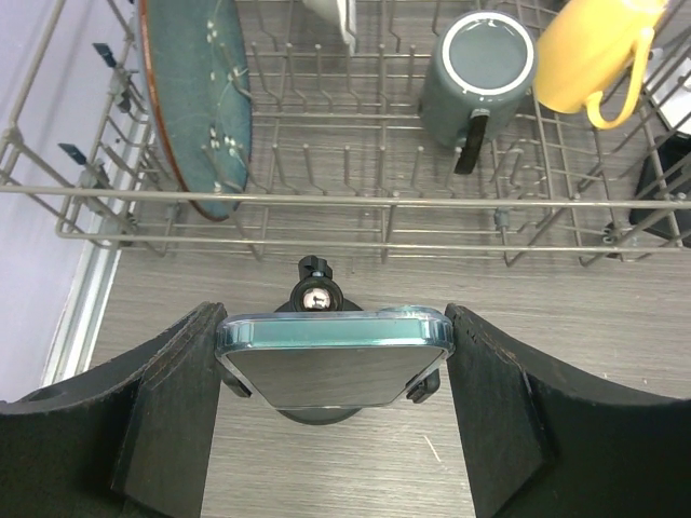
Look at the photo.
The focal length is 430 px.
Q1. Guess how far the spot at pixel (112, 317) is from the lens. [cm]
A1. Roughly 40.0 centimeters.

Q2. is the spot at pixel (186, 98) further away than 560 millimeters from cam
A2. No.

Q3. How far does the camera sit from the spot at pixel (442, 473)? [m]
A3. Roughly 0.351 meters.

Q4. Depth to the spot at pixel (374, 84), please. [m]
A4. Roughly 0.474 meters.

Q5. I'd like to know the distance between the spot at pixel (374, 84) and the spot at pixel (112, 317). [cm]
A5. Roughly 36.5 centimeters.

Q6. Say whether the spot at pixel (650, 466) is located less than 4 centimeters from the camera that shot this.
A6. No.

